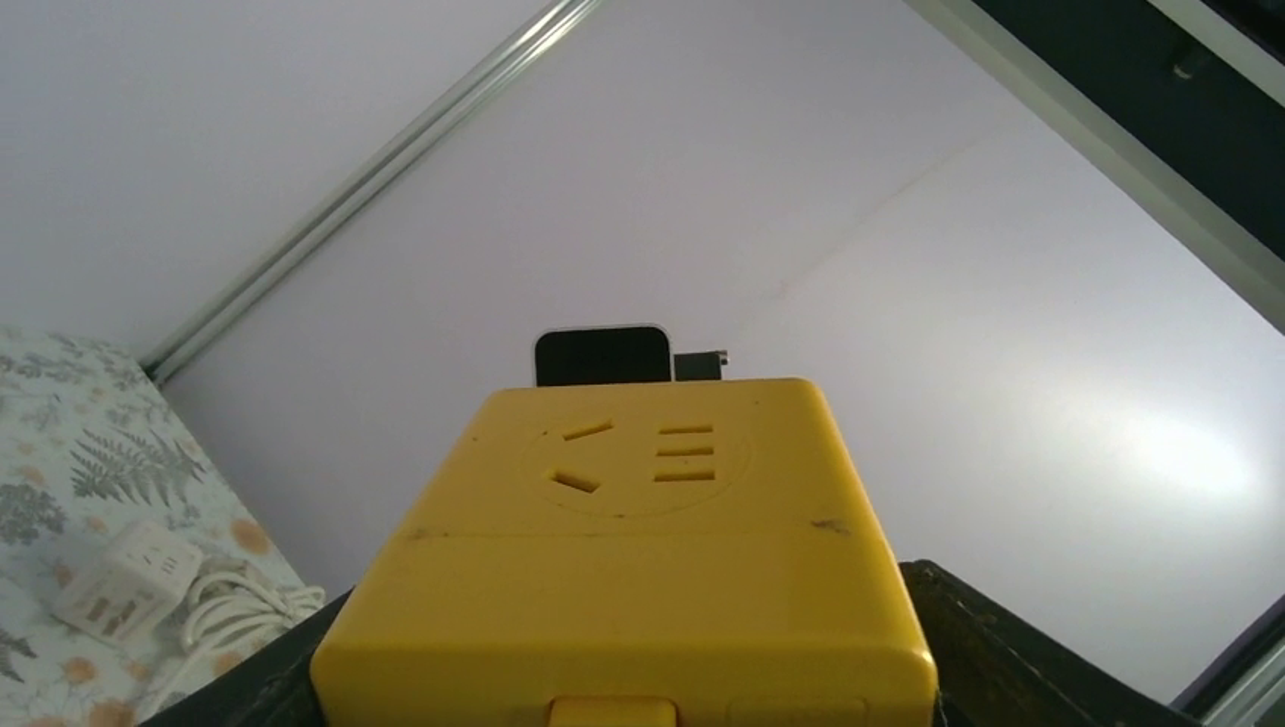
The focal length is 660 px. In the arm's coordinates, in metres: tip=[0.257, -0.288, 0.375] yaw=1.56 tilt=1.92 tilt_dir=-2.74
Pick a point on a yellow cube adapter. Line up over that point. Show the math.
Yellow cube adapter: at (631, 576)
Spot straight below the gripper: (657, 598)
Gap right in the picture ~ -0.009 m
Gap up in the picture ~ -0.029 m (measured in the arm's xy plane; from this camera angle, the point appears above the landing spot)
Picture right, in the arm's axes = (cos(yaw), sin(yaw)) = (cos(1.56), sin(1.56)) = (0.011, 1.000)
Picture up, in the arm's axes = (-sin(yaw), cos(yaw)) = (-1.000, 0.011)
Move = gap right * picture right + gap up * picture up = -0.009 * (0.011, 1.000) + (-0.029) * (-1.000, 0.011) = (0.029, -0.009) m
Target = tip + move = (0.257, -0.288) + (0.029, -0.009) = (0.286, -0.297) m
Length of the move = sqrt(0.029**2 + (-0.009)**2) = 0.030 m
Already lined up (within 0.02 m)? 0.030 >= 0.02, so no
